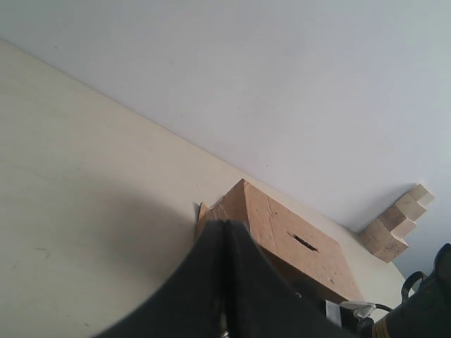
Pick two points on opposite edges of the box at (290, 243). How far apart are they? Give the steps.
Physical size ≈ 20.8 cm
Opposite edges: (215, 204), (352, 275)
Size in pixels = √((352 - 215)² + (275 - 204)²) = 154 px
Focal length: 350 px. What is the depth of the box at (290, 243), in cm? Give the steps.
Depth = focal length × physical size / size in pixels = 350 × 20.8 / 154 = 47.3 cm
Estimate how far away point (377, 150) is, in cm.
85.7
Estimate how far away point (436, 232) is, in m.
1.080
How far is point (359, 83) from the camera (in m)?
0.742
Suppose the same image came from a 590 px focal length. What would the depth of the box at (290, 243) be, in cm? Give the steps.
Depth = focal length × physical size / size in pixels = 590 × 20.8 / 154 = 79.7 cm
